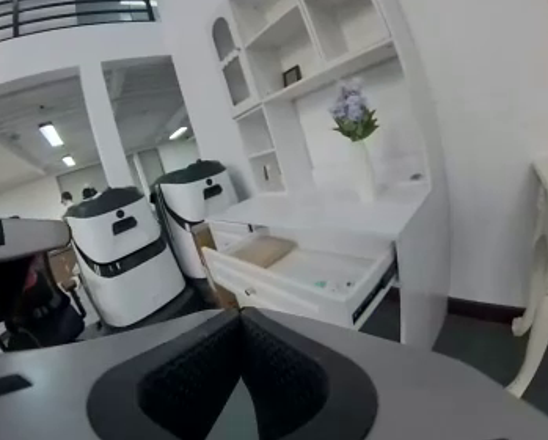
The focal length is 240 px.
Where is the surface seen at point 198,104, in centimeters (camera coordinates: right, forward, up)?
(-71.8, 204.2, 110.8)

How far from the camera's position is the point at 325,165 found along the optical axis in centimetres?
134.1

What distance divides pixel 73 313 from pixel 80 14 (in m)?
2.92

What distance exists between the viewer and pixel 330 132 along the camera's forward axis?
1232 millimetres

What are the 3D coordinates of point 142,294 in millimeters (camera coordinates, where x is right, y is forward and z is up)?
(-821, 1364, -494)

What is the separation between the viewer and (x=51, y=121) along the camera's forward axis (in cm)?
224.5

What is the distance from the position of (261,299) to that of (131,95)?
368.6 centimetres

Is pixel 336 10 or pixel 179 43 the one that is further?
pixel 179 43

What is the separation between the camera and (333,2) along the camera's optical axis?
0.80 meters

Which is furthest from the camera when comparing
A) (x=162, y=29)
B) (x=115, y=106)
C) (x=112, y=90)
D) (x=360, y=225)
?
(x=115, y=106)

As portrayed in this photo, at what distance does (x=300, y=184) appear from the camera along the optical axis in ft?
4.41

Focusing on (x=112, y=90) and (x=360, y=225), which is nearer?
(x=360, y=225)

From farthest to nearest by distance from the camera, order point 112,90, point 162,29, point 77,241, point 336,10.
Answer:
point 112,90 → point 162,29 → point 77,241 → point 336,10

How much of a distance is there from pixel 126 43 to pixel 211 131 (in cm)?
135.4

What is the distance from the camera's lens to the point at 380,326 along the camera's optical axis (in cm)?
124.0

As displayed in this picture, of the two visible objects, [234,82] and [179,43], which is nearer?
[234,82]

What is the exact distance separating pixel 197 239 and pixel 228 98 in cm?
89.5

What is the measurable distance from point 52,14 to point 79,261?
261.1cm

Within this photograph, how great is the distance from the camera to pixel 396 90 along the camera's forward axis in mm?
902

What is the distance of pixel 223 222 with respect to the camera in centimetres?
115.6

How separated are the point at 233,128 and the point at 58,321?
6.020ft

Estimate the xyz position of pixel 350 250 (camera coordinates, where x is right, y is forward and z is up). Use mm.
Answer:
(241, 743, -98)

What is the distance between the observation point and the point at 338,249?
2.556ft
